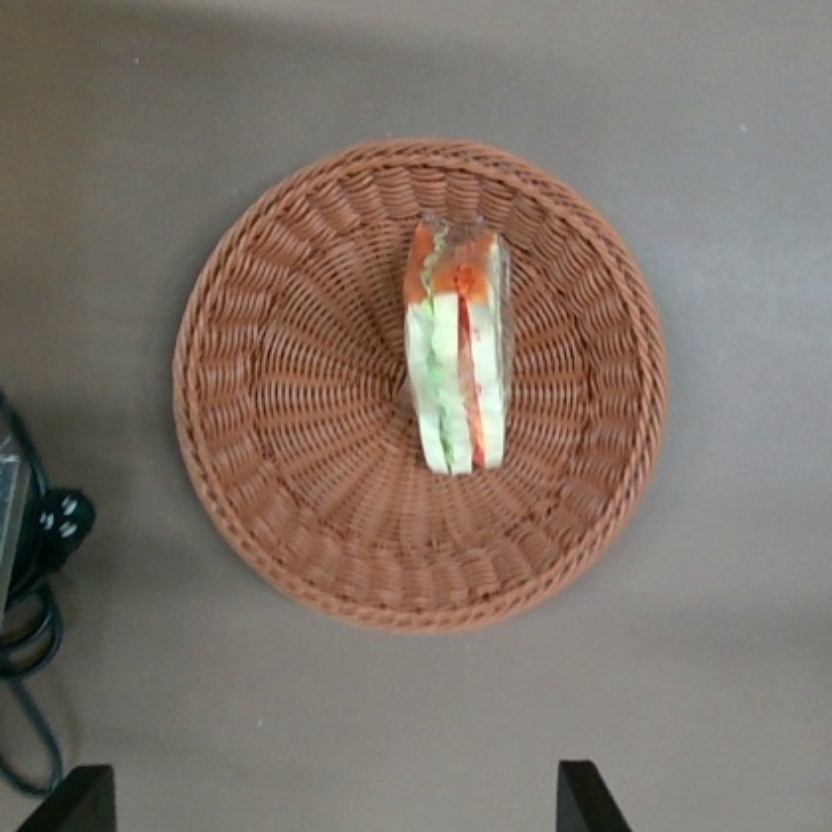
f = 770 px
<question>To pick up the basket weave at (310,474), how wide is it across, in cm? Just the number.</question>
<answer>28.9</answer>
